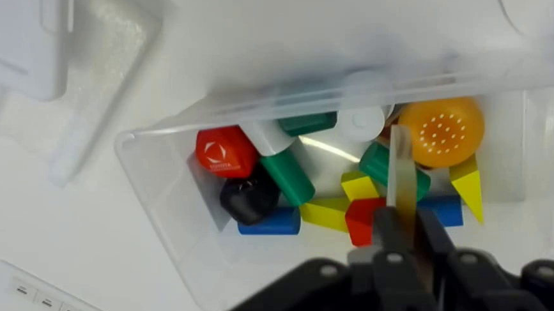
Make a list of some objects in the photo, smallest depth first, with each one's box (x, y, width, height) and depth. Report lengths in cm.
orange round shaker: [397, 97, 87, 71], 35.7 cm
white cylinder: [336, 71, 57, 70], 35.9 cm
white cylinder: [240, 120, 55, 36], 38.6 cm
yellow block: [449, 155, 35, 69], 39.0 cm
red block: [195, 126, 64, 52], 39.3 cm
green cylinder: [359, 142, 72, 59], 39.8 cm
green cylinder: [260, 148, 55, 58], 41.3 cm
black round object: [219, 163, 61, 62], 41.3 cm
yellow block: [341, 171, 39, 30], 42.4 cm
yellow block: [299, 198, 51, 35], 44.5 cm

